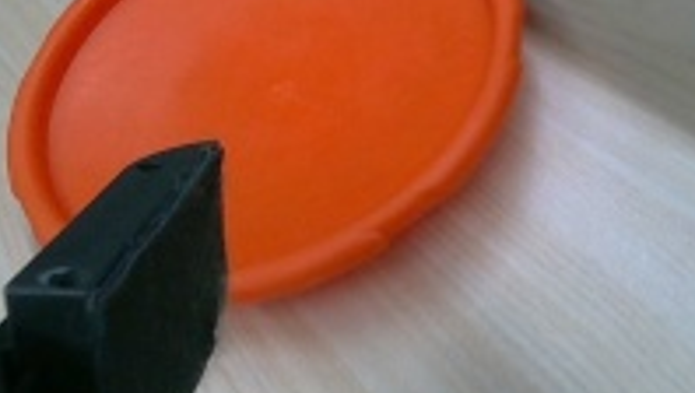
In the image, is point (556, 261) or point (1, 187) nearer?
point (556, 261)

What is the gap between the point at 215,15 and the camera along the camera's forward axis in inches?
9.68

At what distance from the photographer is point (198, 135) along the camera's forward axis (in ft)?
0.740

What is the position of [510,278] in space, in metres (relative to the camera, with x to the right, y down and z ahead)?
(0.039, 0.019, 0.181)

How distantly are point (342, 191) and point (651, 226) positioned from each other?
77 mm

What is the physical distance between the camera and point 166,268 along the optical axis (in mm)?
81

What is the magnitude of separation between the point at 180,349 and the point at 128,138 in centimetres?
15.2

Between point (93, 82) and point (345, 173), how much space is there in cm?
9.0

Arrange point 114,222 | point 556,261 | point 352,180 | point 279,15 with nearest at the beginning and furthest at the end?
point 114,222, point 556,261, point 352,180, point 279,15

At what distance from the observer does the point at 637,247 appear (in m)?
0.175

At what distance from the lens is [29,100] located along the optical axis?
0.227 meters

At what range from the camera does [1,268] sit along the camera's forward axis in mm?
229

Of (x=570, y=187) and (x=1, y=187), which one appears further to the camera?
(x=1, y=187)

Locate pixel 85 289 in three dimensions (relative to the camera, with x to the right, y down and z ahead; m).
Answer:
(-0.022, 0.008, 0.067)

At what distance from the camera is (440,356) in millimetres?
176

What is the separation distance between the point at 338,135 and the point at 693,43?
3.95 inches

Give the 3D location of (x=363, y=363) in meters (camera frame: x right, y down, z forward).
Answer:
(0.004, 0.038, 0.181)

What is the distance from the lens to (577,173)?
18.9 centimetres

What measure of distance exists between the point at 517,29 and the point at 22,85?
146mm

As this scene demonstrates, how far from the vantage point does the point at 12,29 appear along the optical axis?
29.0 centimetres

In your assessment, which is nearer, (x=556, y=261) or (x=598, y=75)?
(x=556, y=261)

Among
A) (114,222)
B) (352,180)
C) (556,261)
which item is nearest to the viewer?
(114,222)

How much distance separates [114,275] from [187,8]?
0.194 metres
